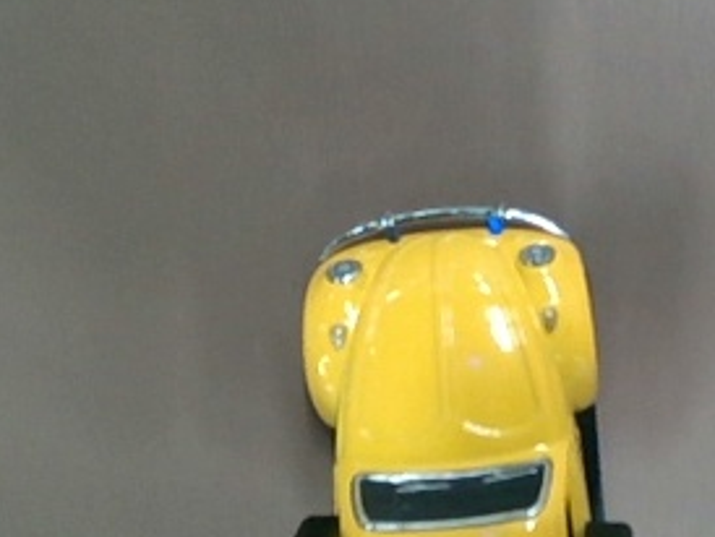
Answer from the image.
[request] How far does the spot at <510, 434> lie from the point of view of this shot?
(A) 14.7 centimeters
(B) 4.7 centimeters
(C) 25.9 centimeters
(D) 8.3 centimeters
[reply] A
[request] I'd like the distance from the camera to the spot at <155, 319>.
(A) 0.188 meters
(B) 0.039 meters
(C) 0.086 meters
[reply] A
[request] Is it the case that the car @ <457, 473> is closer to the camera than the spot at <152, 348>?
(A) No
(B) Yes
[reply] B
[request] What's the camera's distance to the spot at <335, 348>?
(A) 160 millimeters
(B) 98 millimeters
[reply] A
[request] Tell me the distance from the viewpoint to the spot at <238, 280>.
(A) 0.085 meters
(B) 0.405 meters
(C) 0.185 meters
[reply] C
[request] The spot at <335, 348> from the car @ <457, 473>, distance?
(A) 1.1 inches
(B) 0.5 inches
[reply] A
